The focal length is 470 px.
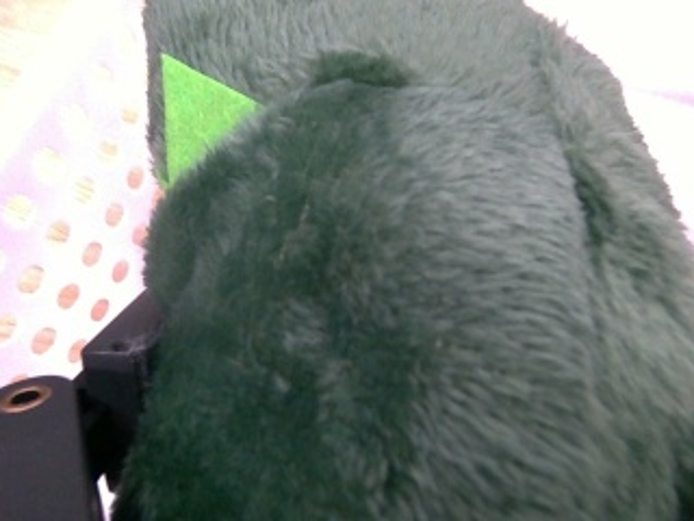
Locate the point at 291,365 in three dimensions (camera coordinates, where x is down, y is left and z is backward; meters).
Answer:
(0.014, 0.007, -0.063)

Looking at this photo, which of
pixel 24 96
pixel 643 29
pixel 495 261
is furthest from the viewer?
pixel 643 29

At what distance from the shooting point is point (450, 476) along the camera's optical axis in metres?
0.054

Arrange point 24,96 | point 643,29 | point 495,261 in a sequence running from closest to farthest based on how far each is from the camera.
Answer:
1. point 495,261
2. point 24,96
3. point 643,29

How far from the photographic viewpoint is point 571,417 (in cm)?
5.6

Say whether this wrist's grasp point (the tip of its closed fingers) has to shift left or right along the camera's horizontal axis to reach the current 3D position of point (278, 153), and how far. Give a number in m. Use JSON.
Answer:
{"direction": "left", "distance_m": 0.022}

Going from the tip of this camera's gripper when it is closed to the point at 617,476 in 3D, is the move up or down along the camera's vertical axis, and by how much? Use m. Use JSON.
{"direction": "down", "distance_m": 0.018}

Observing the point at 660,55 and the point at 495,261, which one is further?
the point at 660,55

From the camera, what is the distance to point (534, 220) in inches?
2.43

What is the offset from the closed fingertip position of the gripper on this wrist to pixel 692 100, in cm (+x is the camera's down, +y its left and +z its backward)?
(-7.2, -12.7, -7.2)

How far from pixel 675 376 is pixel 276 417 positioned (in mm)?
53

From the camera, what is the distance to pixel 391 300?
2.39 inches

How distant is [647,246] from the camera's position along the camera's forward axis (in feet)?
0.211

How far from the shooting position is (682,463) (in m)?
0.061

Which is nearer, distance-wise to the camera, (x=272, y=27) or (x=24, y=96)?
(x=272, y=27)

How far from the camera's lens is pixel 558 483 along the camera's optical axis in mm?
54

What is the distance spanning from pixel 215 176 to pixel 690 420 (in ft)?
0.253

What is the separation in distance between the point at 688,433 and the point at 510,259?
34mm

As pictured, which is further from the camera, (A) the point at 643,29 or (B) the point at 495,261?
(A) the point at 643,29

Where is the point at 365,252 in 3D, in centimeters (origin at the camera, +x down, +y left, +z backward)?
(-0.1, -0.2, -6.3)

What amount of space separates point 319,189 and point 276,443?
35 mm

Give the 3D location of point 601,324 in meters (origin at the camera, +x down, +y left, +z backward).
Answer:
(0.008, -0.033, -0.060)

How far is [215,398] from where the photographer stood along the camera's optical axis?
0.065 m

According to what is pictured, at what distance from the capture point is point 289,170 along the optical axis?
7.0cm

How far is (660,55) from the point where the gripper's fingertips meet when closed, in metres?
0.161

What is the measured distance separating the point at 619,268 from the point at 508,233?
0.017 meters
